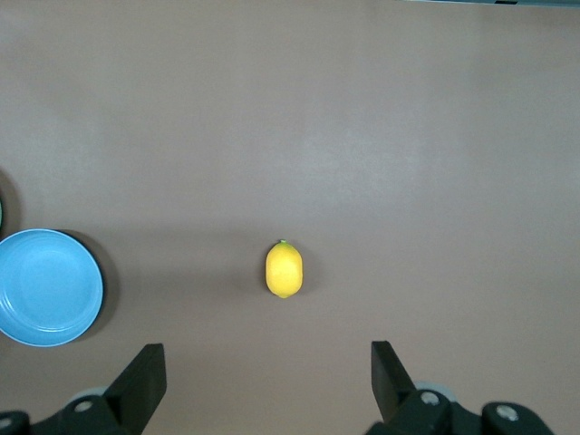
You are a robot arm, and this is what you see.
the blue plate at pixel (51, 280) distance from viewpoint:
595 millimetres.
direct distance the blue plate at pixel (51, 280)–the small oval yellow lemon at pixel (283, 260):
404 millimetres.
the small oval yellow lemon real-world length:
92 millimetres.
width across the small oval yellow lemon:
58 millimetres.
